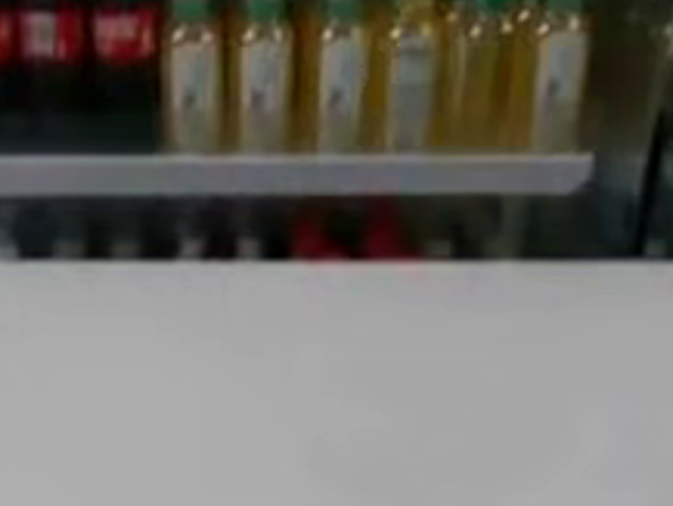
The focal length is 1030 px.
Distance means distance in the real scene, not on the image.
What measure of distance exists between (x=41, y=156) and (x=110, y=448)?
681mm

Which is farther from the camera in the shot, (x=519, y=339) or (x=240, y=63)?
(x=240, y=63)

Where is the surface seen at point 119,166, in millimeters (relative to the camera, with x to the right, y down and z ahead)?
(-223, -88, 1043)

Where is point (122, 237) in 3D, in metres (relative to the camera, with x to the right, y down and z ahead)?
(-0.264, -0.020, 1.245)

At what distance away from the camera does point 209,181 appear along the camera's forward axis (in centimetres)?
106.2

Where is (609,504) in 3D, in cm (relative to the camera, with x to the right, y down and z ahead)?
(10.2, 9.7, 40.5)

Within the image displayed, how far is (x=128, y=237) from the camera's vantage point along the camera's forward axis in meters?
1.247

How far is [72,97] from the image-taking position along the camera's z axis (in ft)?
3.440

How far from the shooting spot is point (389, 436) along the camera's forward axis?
0.441m

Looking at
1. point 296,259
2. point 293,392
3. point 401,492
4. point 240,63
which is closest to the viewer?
point 401,492

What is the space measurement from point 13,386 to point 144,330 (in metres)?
0.084

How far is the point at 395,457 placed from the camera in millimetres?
423

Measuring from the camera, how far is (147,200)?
1291 millimetres

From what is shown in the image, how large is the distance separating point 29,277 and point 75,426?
16.9cm

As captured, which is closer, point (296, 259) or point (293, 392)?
point (293, 392)

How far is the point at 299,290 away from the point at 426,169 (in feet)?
1.764

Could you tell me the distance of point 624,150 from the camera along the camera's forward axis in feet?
3.516

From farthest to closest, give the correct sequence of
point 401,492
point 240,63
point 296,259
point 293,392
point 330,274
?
point 296,259 > point 240,63 > point 330,274 > point 293,392 > point 401,492

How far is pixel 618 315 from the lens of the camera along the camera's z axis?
1.862 ft

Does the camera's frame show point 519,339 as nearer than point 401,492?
No

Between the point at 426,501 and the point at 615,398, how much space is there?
129 millimetres

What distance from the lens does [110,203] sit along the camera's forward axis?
1.286 metres

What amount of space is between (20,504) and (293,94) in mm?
768
